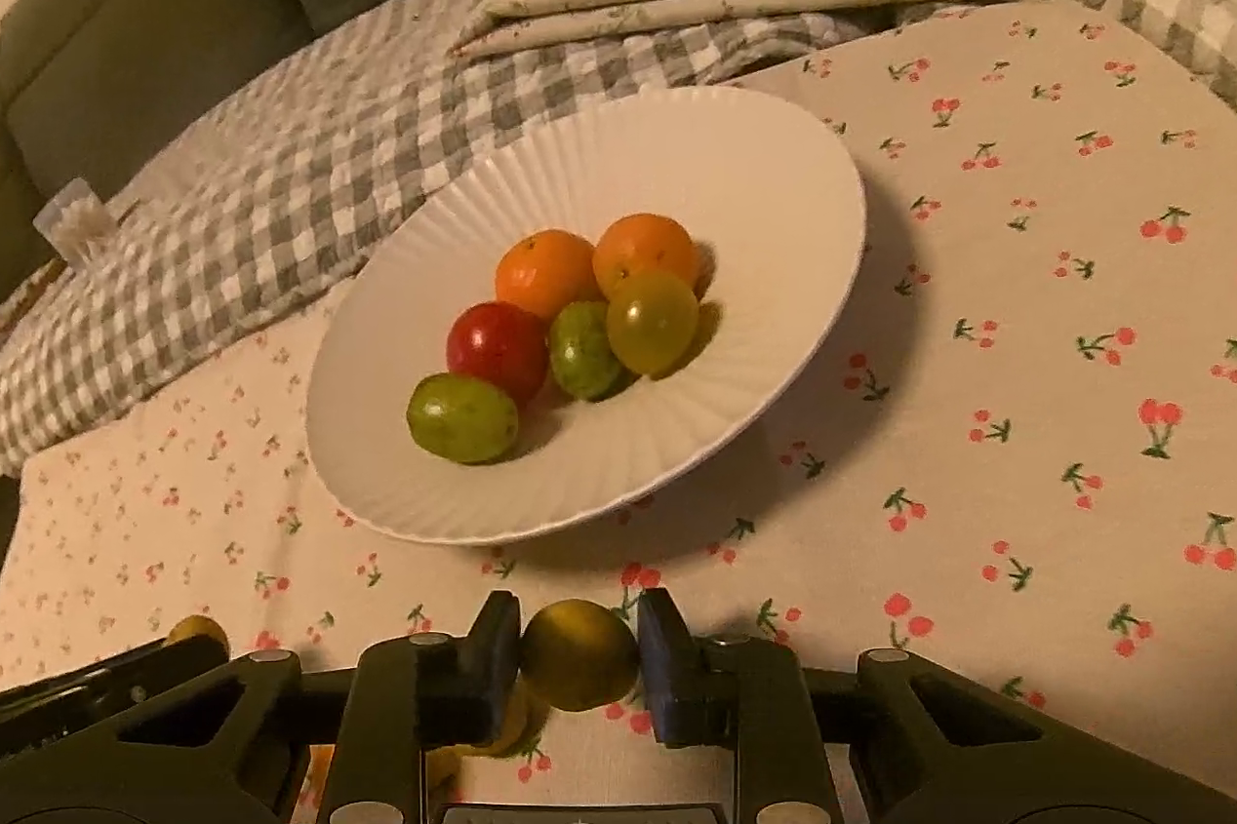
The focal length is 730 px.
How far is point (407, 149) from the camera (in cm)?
37.9
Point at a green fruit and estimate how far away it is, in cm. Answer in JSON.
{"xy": [458, 415], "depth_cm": 22.0}
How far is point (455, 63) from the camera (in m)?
0.398
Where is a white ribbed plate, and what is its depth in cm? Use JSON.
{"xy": [751, 174], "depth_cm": 24.9}
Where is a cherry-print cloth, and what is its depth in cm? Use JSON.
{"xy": [1065, 455], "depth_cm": 16.0}
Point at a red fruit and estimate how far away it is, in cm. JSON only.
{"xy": [496, 341], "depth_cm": 24.0}
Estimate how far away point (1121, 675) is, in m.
0.124
